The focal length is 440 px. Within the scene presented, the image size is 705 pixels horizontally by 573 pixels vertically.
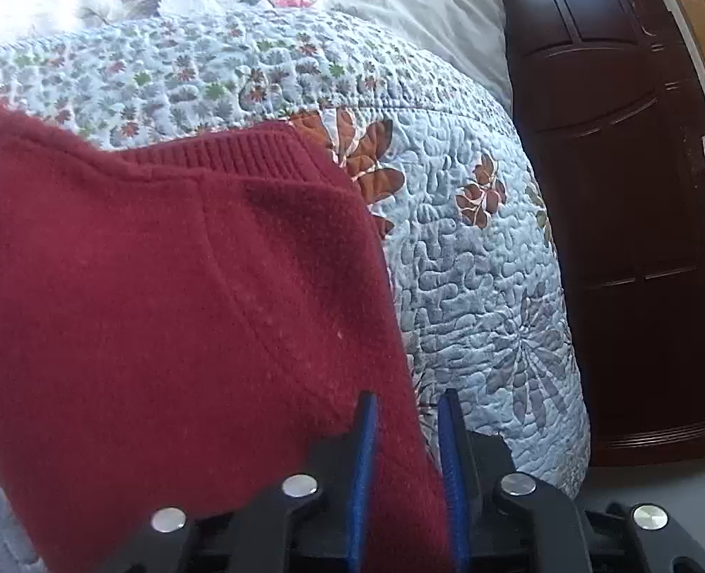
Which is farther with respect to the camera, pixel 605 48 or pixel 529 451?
pixel 605 48

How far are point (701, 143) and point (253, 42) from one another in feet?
2.983

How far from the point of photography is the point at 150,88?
0.924ft

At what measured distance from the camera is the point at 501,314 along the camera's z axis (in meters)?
0.475

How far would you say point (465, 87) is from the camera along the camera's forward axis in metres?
0.456

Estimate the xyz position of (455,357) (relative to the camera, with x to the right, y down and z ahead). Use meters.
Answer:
(0.109, 0.076, 0.450)

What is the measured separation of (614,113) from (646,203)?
216mm

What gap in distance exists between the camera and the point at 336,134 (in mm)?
342

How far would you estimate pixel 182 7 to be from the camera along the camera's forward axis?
424 mm

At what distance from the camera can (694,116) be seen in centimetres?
66.8

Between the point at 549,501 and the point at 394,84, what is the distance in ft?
1.250

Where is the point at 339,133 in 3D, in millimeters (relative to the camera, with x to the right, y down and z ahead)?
(-13, -127, 343)

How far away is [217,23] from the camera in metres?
0.318

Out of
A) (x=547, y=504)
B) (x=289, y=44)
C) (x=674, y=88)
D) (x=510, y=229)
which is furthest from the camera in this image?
(x=674, y=88)

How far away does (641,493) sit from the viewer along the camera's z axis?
0.970 metres

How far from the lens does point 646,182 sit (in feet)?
2.528

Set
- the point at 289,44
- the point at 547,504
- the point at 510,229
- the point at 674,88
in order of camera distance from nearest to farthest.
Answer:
the point at 547,504 → the point at 289,44 → the point at 510,229 → the point at 674,88

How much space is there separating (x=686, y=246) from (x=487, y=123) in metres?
0.638

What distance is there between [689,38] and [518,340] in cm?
85.6

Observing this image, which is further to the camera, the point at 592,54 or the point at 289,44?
the point at 592,54

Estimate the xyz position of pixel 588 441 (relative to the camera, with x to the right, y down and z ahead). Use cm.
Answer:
(40.6, 27.5, 64.1)

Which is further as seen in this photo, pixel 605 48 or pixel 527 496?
pixel 605 48

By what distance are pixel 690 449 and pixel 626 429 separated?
0.195 m
